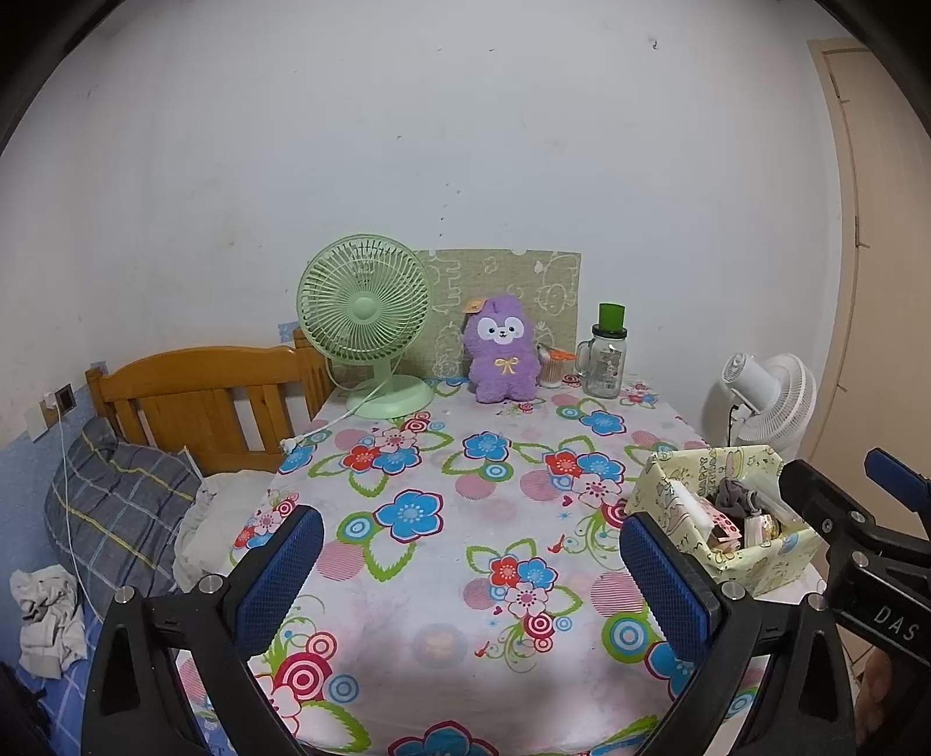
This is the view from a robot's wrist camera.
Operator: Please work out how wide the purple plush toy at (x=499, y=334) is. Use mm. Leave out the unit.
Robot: 127
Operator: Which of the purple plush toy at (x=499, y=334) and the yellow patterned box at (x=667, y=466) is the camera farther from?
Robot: purple plush toy
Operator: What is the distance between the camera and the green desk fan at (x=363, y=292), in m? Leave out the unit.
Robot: 0.500
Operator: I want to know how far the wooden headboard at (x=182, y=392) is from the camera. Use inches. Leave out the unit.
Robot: 28.8
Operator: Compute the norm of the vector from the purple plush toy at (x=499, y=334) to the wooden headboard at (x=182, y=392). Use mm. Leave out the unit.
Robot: 833
